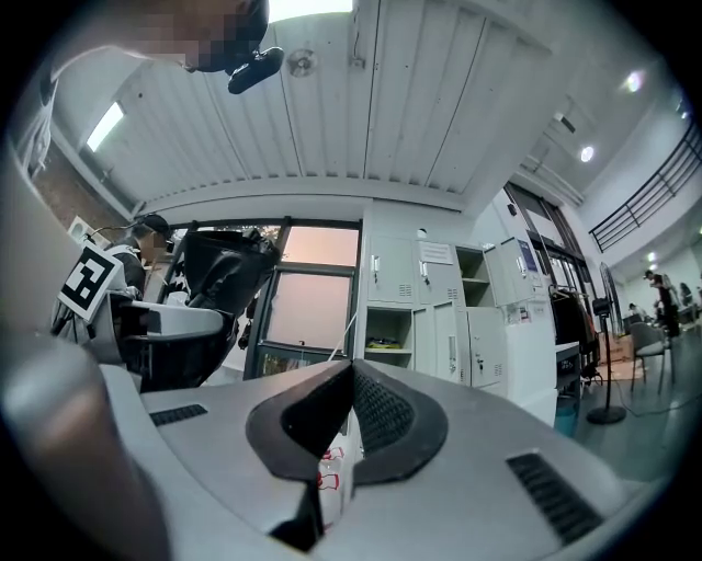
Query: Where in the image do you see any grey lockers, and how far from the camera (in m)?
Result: (439, 319), 0.7 m
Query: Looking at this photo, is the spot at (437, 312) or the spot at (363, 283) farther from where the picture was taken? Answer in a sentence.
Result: Of the spot at (437, 312) and the spot at (363, 283), the more remote from the camera is the spot at (363, 283).
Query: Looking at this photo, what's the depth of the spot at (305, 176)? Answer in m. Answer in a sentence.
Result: In camera coordinates, the spot at (305, 176) has a depth of 1.7 m.
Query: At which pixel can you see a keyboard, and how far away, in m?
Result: This image doesn't seem to have a keyboard in it.
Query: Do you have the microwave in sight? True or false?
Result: False
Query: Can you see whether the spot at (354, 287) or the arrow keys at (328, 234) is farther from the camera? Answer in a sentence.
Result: I don't see the arrow keys anywhere in the frame.
